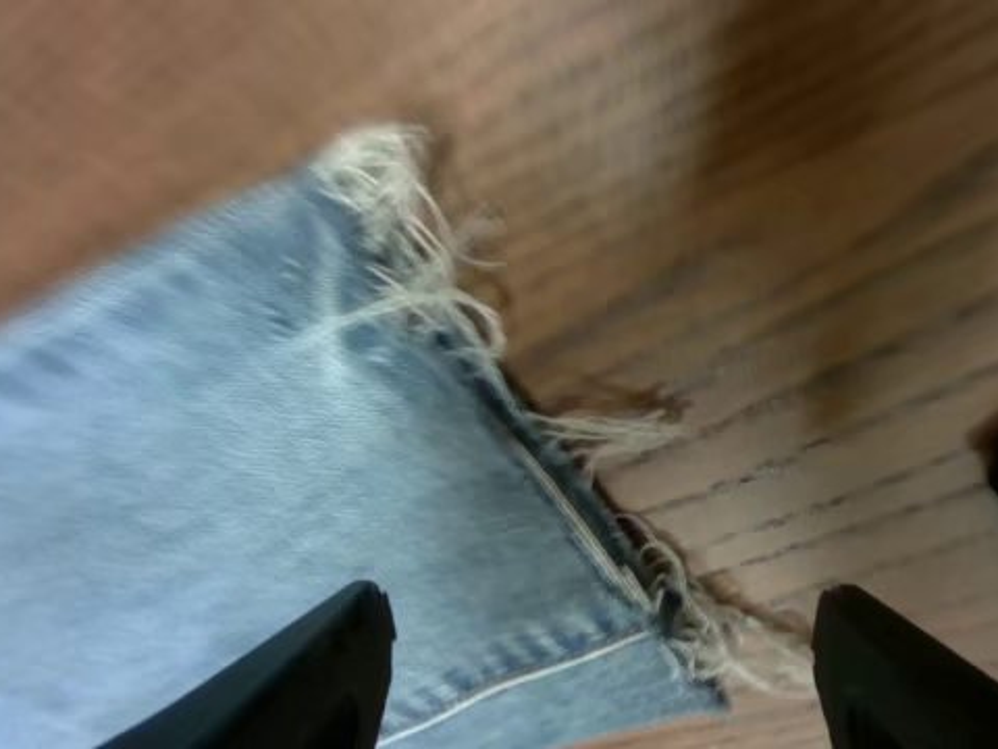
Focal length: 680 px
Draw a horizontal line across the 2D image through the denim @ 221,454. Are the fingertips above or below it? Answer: below
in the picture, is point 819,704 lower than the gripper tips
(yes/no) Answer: yes
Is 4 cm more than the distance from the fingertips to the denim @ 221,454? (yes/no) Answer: no
